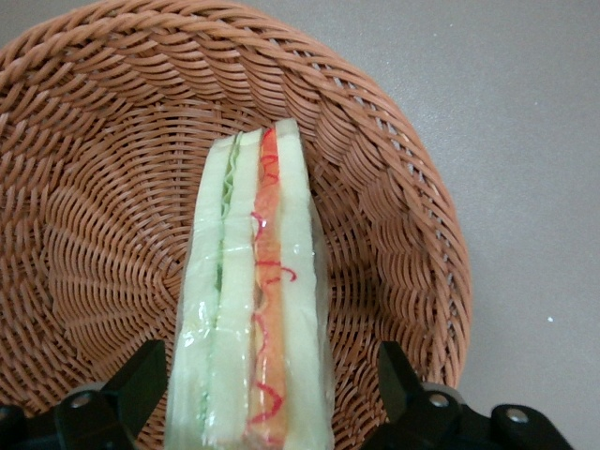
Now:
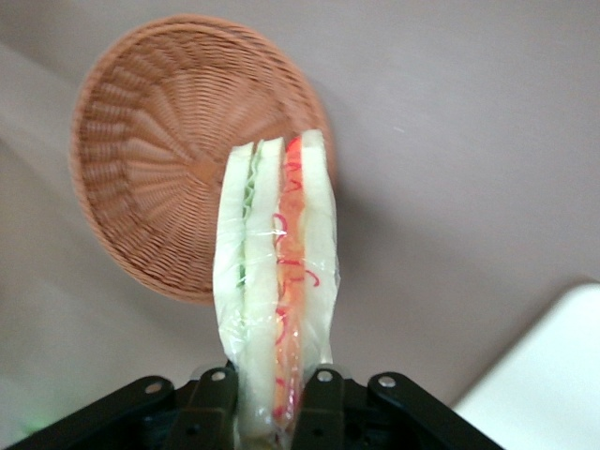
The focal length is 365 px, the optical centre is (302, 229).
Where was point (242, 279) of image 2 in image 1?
moved
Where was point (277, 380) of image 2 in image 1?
moved
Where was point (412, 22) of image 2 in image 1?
out of view
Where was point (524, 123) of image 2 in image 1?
out of view
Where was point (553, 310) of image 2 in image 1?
out of view
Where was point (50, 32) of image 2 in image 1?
out of view
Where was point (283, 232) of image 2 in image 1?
moved
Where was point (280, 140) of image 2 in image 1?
moved
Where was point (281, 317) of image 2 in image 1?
moved
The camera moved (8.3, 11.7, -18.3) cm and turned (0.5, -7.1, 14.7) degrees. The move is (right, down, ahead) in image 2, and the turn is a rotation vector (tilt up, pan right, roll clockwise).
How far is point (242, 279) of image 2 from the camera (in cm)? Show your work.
Same point in image 1: it moved, so can't triangulate
Estimated depth ≈ 13.4 cm
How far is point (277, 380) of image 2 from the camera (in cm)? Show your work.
Same point in image 1: it moved, so can't triangulate
Estimated depth ≈ 11.7 cm
